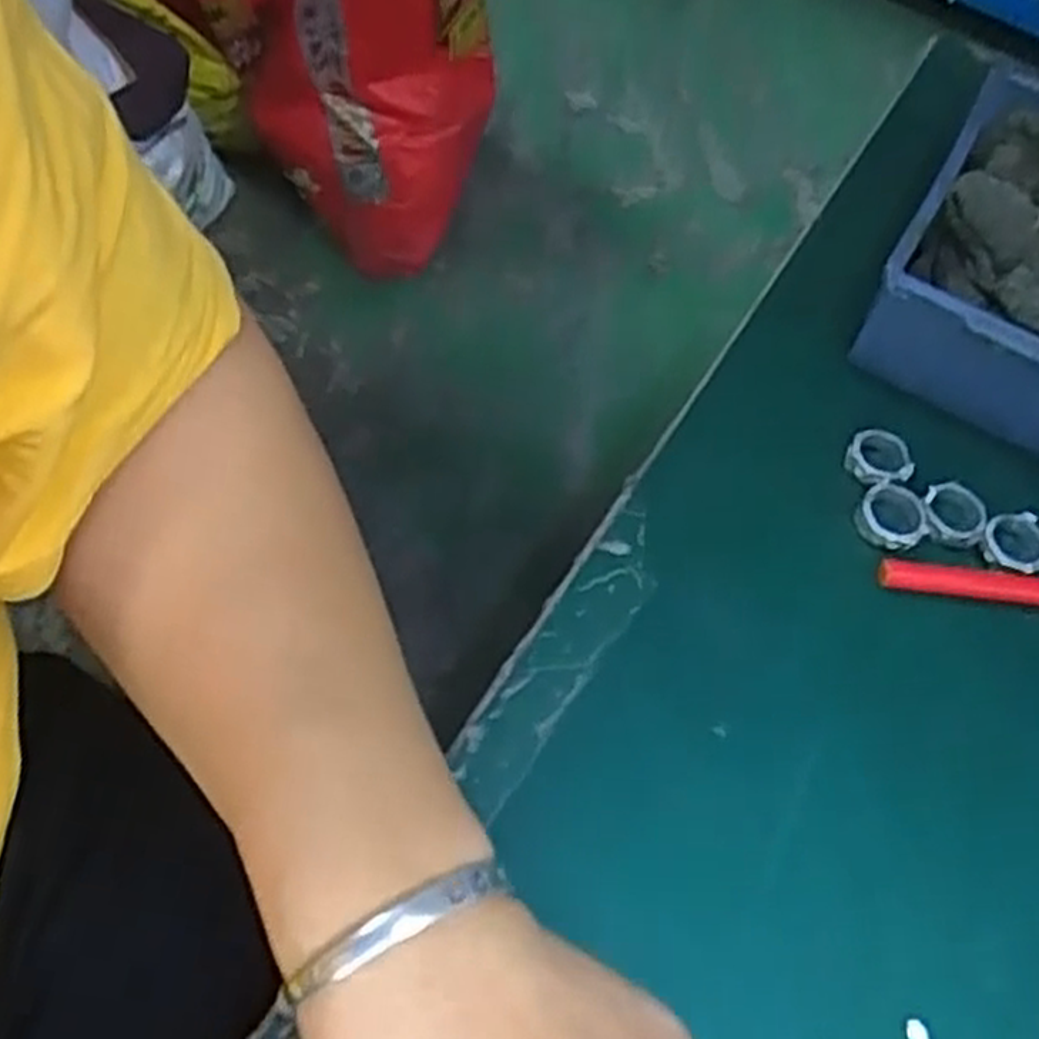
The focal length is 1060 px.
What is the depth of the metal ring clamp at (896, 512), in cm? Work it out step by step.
Opposite edges: (854, 519), (926, 518)
Physical size ~ 2.4 cm
Size in the image = sqrt((926 - 854)**2 + (519 - 518)**2) = 72 px
Distance = focal length * physical size / size in the image = 1060 * 2.4 / 72 = 35.3 cm
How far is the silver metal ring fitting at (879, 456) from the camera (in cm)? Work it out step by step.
Opposite edges: (843, 461), (914, 461)
Physical size ~ 2.4 cm
Size in the image = 914 - 843 = 71 px
Distance = focal length * physical size / size in the image = 1060 * 2.4 / 71 = 35.8 cm
